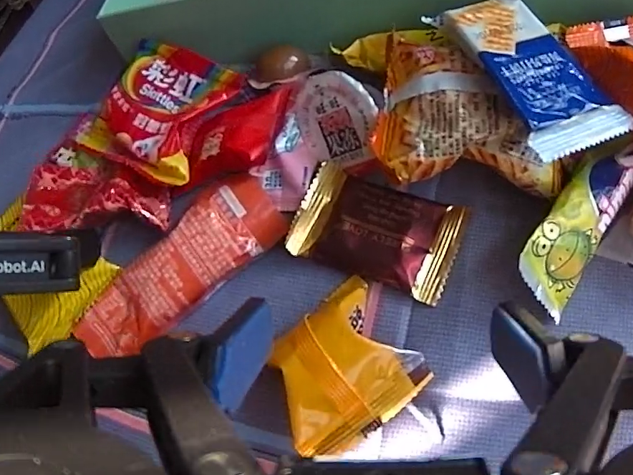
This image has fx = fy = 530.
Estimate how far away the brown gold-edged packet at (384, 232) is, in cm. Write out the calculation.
Actual size ≈ 7.4 cm
Opposite edges: (301, 202), (454, 259)
Apparent size = √((454 - 301)² + (259 - 202)²) = 163 px
Distance = focal length × actual size / apparent size = 530 × 7.4 / 163 = 24.1 cm
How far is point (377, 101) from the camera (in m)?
0.253
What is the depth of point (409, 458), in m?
0.185
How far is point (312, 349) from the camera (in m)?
0.198
